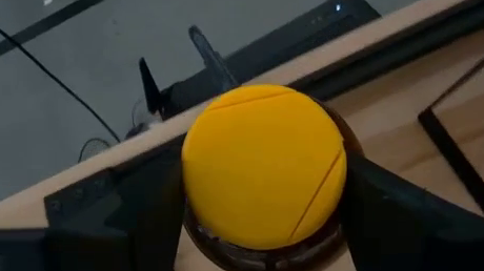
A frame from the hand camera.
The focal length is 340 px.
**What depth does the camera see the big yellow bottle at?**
Roughly 8.9 centimeters.

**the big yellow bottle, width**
That'd be about 4.4 centimeters.

